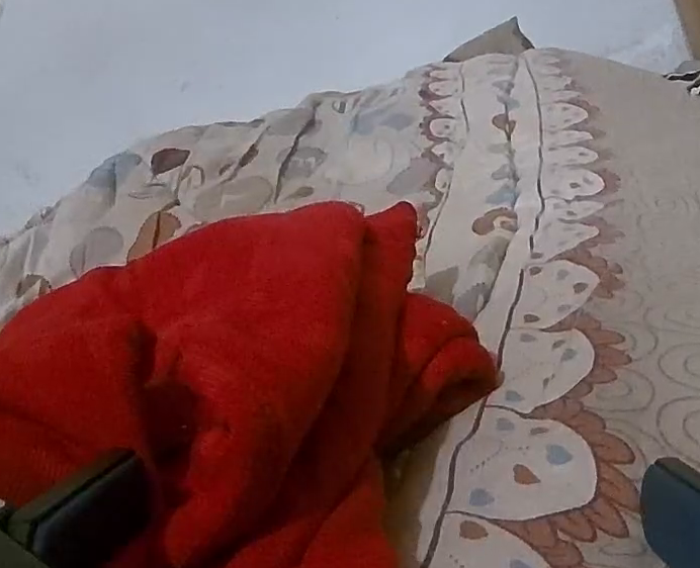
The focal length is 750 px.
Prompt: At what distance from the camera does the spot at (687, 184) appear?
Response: Approximately 12.8 inches.

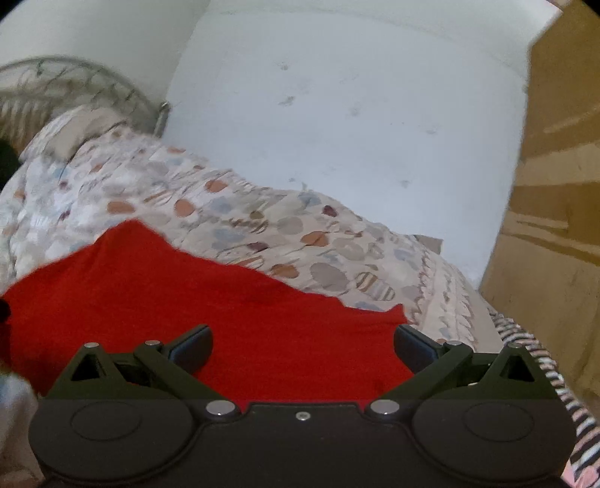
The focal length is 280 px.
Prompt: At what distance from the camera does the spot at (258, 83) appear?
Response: Approximately 57.6 inches.

